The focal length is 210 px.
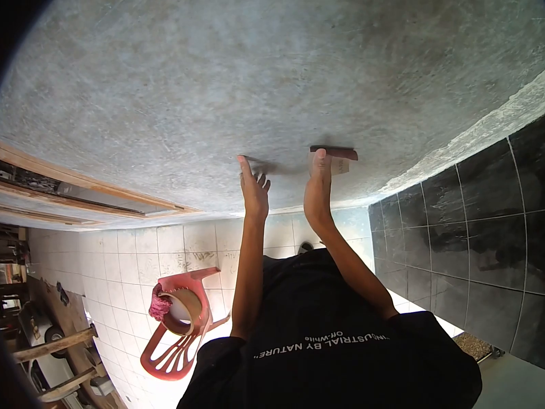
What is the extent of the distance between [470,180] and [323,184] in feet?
1.775

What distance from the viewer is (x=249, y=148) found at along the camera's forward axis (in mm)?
380

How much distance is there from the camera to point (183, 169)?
17.58 inches

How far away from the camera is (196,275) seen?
119.9cm

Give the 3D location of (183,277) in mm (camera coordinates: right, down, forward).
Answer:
(-571, 448, 1178)

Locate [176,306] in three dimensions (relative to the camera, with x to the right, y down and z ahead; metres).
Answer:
(-0.608, 0.611, 1.087)

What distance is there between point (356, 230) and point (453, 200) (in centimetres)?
100.6

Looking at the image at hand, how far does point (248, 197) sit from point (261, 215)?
0.150 ft

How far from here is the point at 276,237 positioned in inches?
61.50

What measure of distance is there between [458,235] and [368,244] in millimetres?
998

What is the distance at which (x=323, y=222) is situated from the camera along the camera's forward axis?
0.344 meters

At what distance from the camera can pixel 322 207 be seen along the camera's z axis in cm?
33.8

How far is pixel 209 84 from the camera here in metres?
0.193

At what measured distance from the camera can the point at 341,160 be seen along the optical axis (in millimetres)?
467

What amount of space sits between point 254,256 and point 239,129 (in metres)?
0.243

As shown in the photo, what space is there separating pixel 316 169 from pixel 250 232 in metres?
0.185

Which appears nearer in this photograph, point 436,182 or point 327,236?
point 327,236

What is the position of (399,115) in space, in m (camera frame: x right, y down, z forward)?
(0.195, -0.144, 0.266)

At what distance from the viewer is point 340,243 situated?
360mm
